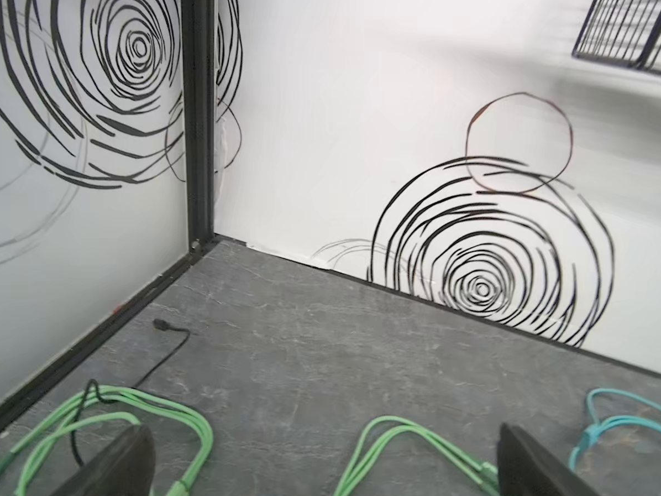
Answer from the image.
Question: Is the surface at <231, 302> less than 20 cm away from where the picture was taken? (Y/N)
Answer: N

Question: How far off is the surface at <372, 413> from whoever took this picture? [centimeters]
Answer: About 35.7 cm

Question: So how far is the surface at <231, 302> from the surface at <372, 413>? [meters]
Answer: About 0.202 m

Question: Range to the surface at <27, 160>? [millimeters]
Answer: About 320 mm

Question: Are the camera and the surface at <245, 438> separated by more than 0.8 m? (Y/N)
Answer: N

